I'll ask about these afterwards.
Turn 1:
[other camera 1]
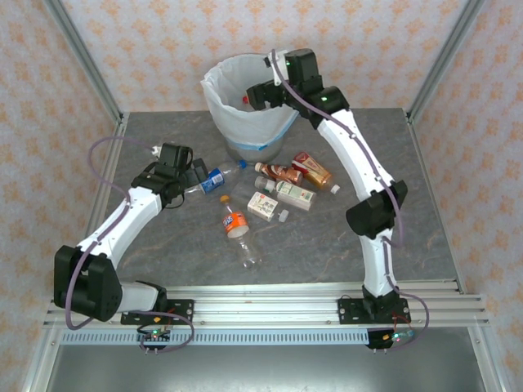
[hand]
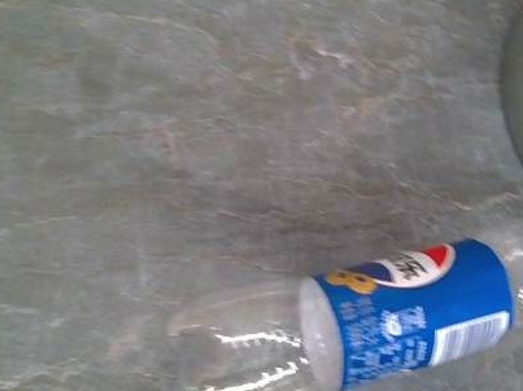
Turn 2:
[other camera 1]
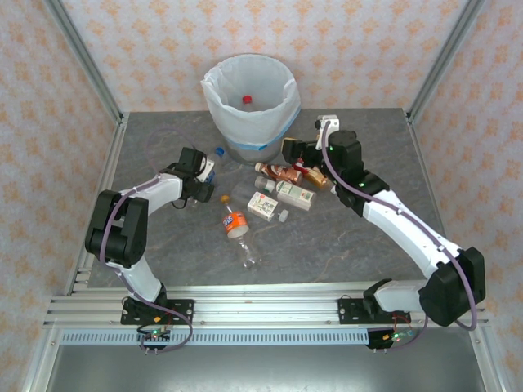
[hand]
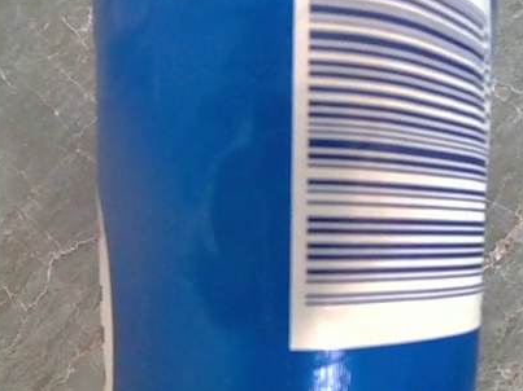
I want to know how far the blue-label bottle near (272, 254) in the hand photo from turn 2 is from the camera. 0.052 meters.
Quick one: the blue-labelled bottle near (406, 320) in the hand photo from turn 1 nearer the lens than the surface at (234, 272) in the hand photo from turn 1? Yes.
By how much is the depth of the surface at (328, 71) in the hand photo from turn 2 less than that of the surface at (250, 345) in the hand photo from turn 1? 0.176 meters.
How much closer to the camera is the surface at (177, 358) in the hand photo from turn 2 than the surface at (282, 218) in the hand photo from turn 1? 0.209 meters.
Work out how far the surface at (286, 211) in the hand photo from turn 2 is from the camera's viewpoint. 0.053 meters.
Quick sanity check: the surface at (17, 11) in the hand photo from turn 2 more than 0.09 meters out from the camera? Yes.
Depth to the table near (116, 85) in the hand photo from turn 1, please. 0.274 meters.
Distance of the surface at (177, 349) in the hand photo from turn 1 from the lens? 0.233 meters.
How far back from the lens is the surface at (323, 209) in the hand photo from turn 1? 0.267 meters.
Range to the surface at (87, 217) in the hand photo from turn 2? 0.135 meters.
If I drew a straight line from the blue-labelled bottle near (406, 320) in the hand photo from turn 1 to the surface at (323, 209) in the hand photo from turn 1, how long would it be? 0.091 meters.
